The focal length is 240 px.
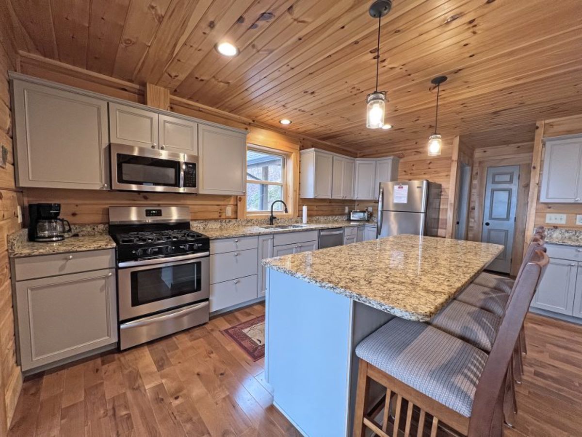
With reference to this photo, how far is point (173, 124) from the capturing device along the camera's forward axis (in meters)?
2.42

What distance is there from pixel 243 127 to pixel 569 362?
3.98 m

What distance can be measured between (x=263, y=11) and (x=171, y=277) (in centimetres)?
213

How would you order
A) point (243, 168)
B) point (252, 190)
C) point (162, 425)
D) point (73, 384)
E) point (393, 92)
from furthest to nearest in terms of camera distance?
point (252, 190) → point (243, 168) → point (393, 92) → point (73, 384) → point (162, 425)

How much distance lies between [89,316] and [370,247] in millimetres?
2194

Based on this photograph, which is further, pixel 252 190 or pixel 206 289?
pixel 252 190

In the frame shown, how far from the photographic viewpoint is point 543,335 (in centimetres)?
239

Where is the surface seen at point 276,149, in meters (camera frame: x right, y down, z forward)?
(-0.23, -1.06, 3.74)

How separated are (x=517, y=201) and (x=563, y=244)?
6.18ft

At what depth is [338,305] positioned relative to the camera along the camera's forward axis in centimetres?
107

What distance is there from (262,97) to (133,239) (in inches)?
74.5

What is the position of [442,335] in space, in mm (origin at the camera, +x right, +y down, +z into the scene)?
(682, 526, 1099)

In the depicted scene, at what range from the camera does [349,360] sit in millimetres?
1043

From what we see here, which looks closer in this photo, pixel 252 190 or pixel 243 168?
pixel 243 168

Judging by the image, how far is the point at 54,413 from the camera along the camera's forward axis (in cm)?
142

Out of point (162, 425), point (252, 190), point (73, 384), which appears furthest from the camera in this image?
point (252, 190)

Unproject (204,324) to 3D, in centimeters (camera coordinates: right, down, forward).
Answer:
(-88, 107, 247)

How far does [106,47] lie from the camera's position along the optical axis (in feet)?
5.96

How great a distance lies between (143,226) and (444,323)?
2.61 m

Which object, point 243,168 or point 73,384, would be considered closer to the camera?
point 73,384

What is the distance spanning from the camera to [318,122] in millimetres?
3436

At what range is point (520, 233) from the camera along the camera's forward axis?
166 inches

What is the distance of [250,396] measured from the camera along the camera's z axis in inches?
62.7
